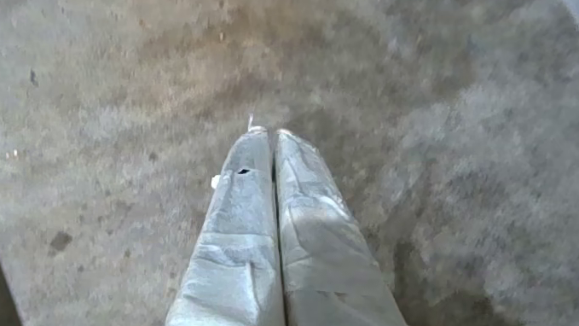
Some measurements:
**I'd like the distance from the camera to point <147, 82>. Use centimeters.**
63.8 cm.

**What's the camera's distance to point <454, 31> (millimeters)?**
721 mm.

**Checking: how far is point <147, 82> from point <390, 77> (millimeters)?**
293 mm.

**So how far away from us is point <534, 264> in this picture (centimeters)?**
68.5 cm.

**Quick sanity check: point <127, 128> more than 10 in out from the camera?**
Yes.

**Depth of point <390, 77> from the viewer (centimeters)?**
69.4 cm.

